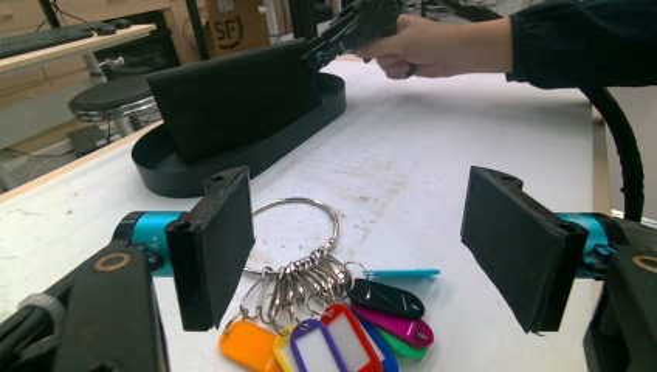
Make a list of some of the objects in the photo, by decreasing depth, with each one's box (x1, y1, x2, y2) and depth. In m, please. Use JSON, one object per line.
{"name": "cardboard box", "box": [206, 0, 270, 56], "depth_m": 2.458}
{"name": "black keyboard", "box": [0, 22, 107, 59], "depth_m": 1.249}
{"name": "black round stool", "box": [68, 74, 157, 136], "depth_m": 1.018}
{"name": "black rectangular case", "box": [147, 39, 322, 161], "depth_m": 0.394}
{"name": "black oval tray", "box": [132, 73, 346, 198], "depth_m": 0.390}
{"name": "metal key ring", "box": [243, 197, 339, 276], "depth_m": 0.245}
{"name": "colorful plastic key tag", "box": [363, 268, 440, 277], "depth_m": 0.209}
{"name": "colorful plastic key tag", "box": [347, 279, 425, 319], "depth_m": 0.193}
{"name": "colorful plastic key tag", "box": [218, 319, 282, 372], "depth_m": 0.187}
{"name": "colorful plastic key tag", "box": [352, 302, 434, 347], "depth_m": 0.181}
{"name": "colorful plastic key tag", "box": [273, 324, 299, 372], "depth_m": 0.177}
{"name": "colorful plastic key tag", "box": [290, 319, 347, 372], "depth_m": 0.176}
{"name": "colorful plastic key tag", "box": [370, 326, 428, 360], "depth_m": 0.175}
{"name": "colorful plastic key tag", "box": [321, 302, 383, 372], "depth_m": 0.173}

